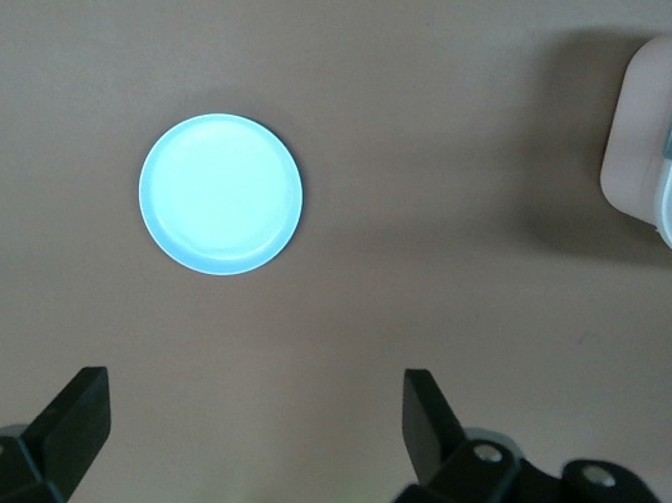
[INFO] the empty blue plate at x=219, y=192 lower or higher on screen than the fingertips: higher
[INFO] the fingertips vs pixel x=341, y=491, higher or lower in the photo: higher
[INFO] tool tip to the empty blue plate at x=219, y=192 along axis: 42.3 cm
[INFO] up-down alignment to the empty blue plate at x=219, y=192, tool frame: up 4.5 cm
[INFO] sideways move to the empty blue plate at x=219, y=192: left 6.9 cm
